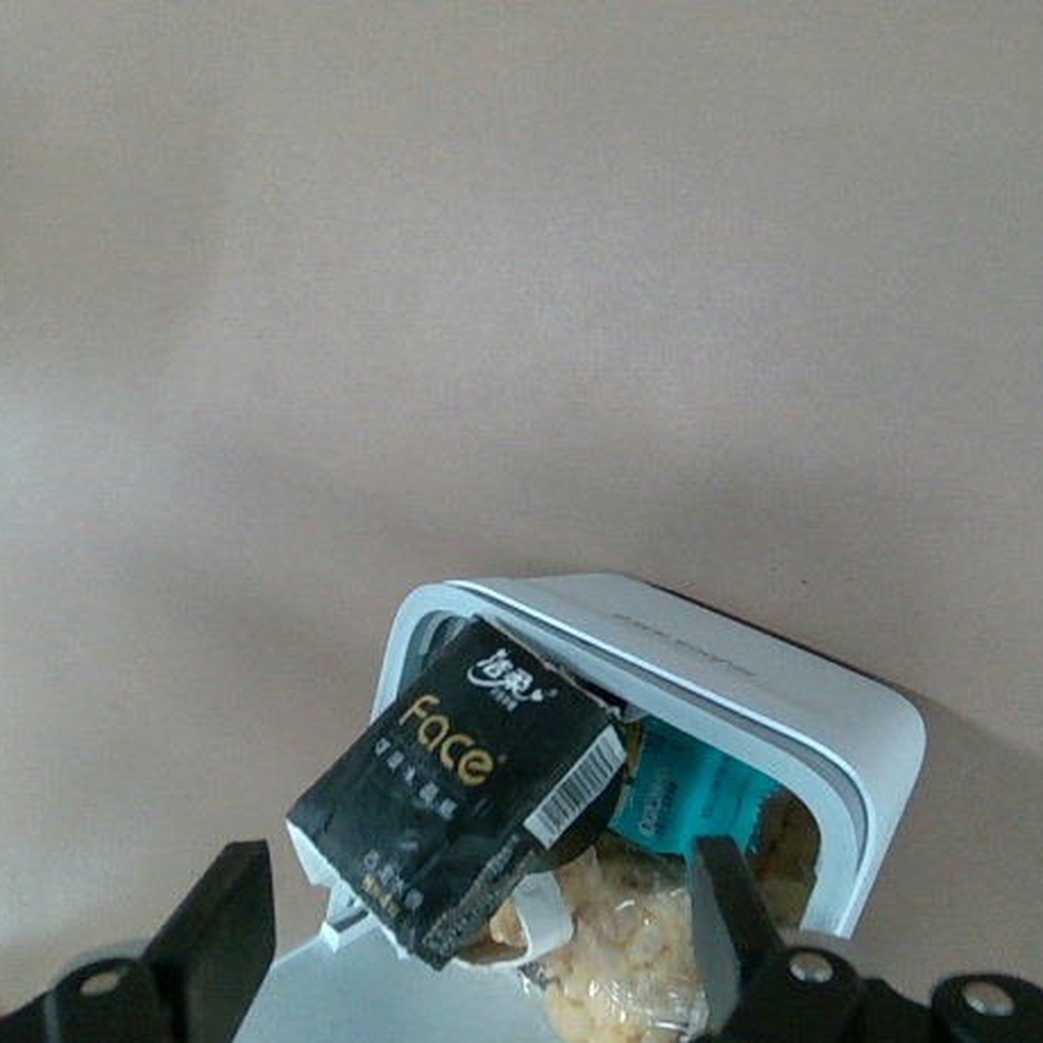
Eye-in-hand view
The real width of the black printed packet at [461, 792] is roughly 7.0 centimetres.
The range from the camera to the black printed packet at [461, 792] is 20.3 centimetres.
